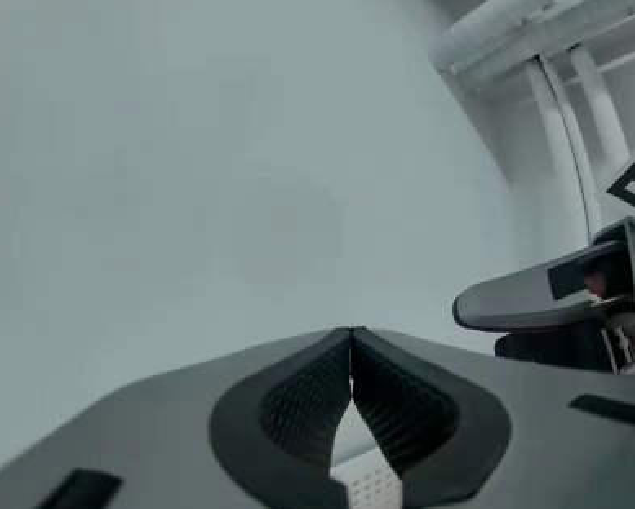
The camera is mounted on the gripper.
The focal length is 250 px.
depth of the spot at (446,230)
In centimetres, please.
66.0
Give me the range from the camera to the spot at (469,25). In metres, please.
0.525
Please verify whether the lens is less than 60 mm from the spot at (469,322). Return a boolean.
false
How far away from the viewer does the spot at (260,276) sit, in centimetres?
43.0
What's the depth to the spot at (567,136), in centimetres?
53.3
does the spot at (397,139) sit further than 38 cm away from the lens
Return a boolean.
true
